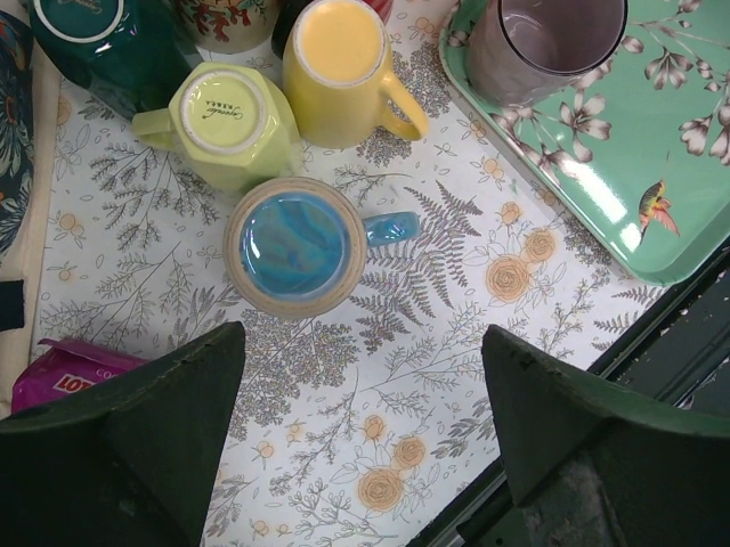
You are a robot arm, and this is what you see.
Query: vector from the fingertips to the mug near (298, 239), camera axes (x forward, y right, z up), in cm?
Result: (10.9, -3.8, 4.1)
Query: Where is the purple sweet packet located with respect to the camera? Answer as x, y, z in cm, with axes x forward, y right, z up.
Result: (30.5, -20.2, -6.1)
